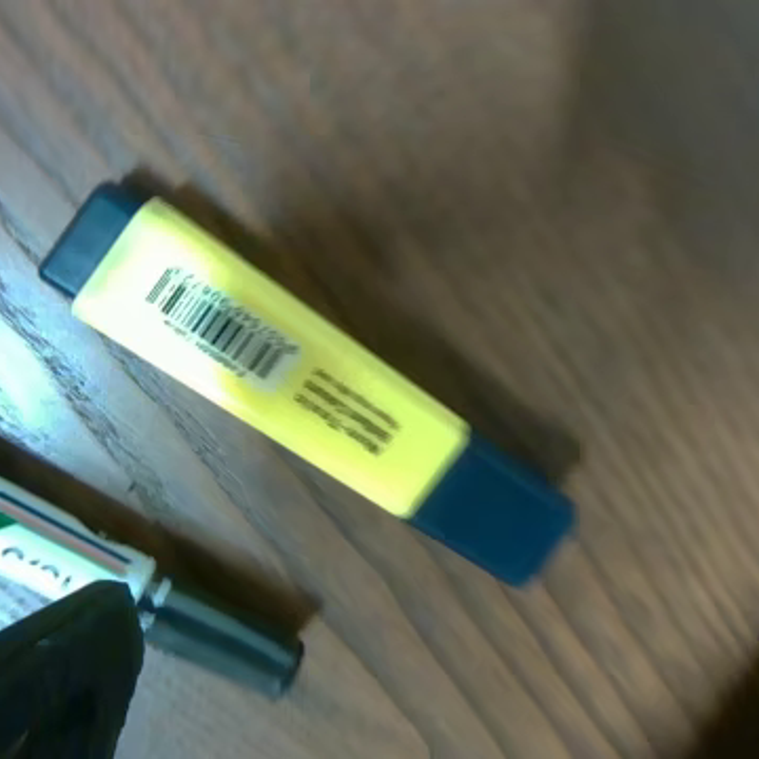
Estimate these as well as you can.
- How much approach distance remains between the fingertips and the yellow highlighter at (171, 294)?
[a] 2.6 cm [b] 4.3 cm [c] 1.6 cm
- [b]
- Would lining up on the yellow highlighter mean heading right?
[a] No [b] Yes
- [a]
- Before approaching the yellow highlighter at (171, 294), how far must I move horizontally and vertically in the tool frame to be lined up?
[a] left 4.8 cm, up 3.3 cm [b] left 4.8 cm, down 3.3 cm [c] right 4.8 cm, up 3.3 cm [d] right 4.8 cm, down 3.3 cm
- [a]
